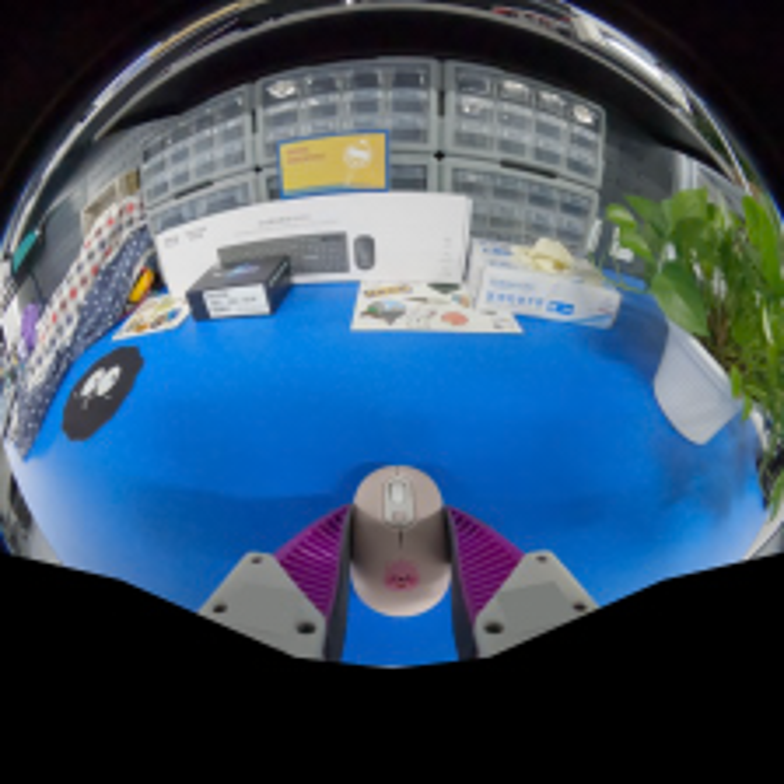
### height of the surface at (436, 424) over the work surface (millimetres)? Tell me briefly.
Measured up from the work surface, the surface at (436, 424) is at 0 mm.

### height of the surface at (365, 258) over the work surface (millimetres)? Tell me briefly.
The surface at (365, 258) is 43 mm above the work surface.

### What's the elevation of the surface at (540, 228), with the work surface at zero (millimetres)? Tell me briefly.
Relative to the work surface, the height of the surface at (540, 228) is 99 mm.

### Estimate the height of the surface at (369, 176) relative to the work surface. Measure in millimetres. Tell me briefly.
Relative to the work surface, the height of the surface at (369, 176) is 169 mm.

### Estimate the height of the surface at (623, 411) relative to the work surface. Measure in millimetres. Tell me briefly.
Measured up from the work surface, the surface at (623, 411) is at 0 mm.

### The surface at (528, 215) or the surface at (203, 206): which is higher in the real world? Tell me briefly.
The one that's higher is the surface at (203, 206).

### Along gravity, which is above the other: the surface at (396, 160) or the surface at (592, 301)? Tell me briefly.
Of the surface at (396, 160) and the surface at (592, 301), the surface at (396, 160) is higher.

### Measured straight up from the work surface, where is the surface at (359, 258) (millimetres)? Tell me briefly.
The surface at (359, 258) is 43 mm above the work surface.

